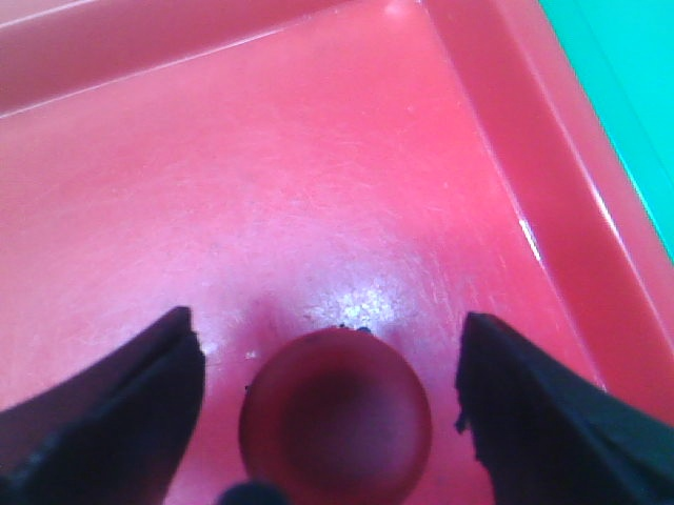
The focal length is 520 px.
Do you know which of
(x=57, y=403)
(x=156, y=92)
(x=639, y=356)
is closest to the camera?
(x=57, y=403)

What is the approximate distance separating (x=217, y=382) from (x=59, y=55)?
0.399ft

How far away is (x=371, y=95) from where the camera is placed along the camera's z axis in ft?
0.651

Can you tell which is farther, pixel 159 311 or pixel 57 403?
pixel 159 311

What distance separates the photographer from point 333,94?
0.197 meters

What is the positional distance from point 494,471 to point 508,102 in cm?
12.8

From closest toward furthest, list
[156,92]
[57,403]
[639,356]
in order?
[57,403] → [639,356] → [156,92]

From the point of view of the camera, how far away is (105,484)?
7.5cm

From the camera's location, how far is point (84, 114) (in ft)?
0.612

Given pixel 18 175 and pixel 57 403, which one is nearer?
pixel 57 403

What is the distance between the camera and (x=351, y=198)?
0.189 meters

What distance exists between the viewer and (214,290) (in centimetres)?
17.7

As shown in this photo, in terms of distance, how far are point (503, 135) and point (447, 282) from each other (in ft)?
0.190

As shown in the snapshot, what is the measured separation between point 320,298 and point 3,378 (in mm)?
104

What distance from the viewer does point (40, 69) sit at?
17.6 centimetres

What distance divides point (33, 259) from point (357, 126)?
12.2 cm

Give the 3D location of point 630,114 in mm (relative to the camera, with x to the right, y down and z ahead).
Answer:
(98, -39, 174)

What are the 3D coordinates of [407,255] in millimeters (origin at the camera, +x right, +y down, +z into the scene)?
(25, 9, 186)

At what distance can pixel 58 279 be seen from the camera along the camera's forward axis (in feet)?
0.571

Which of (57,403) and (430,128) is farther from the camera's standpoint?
(430,128)

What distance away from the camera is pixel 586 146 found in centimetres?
16.9

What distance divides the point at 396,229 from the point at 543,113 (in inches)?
2.48

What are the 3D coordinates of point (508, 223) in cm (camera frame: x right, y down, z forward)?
(6.3, -0.2, 19.2)
